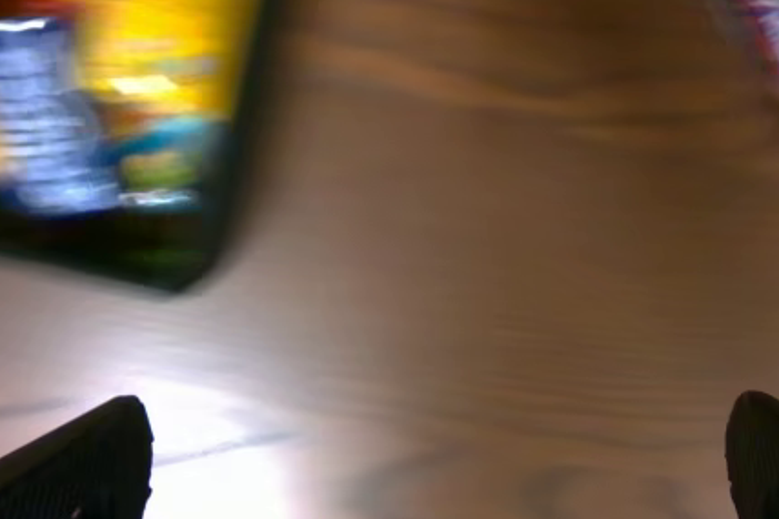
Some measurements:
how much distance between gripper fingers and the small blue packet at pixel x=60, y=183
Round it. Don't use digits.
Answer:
eight inches
